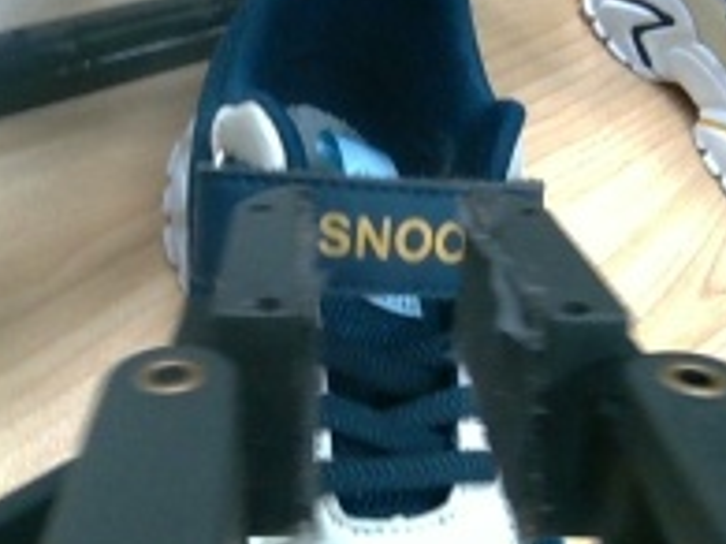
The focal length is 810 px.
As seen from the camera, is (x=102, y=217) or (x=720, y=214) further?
(x=720, y=214)

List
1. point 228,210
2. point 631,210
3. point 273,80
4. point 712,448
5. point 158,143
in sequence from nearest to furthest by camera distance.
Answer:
point 712,448
point 228,210
point 273,80
point 158,143
point 631,210

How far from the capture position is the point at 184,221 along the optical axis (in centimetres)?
22.9

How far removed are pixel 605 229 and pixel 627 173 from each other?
0.038 m

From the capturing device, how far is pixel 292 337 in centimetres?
8.2

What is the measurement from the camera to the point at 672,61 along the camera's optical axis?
353mm

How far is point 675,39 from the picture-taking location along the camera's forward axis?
349 mm

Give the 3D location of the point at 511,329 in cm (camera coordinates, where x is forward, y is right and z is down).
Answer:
(8.9, 1.6, 0.6)

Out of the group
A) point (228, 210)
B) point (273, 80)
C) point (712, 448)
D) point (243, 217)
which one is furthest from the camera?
point (273, 80)

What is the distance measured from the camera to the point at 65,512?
0.060 metres

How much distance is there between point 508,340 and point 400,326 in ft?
0.222

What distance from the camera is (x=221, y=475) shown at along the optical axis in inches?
2.52

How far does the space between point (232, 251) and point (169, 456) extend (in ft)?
0.114

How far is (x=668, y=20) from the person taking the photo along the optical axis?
0.350 metres

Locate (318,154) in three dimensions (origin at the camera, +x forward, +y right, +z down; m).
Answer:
(0.204, -0.011, -0.030)

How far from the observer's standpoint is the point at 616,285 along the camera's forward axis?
28.0 centimetres

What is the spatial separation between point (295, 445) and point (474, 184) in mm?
62

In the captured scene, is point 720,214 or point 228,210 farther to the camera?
point 720,214

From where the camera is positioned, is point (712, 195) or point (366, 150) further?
point (712, 195)

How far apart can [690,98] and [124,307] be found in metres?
0.272

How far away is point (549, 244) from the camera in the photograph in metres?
0.100

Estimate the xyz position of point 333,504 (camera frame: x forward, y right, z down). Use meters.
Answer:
(0.142, -0.005, 0.041)

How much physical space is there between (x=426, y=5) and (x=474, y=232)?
0.108 meters
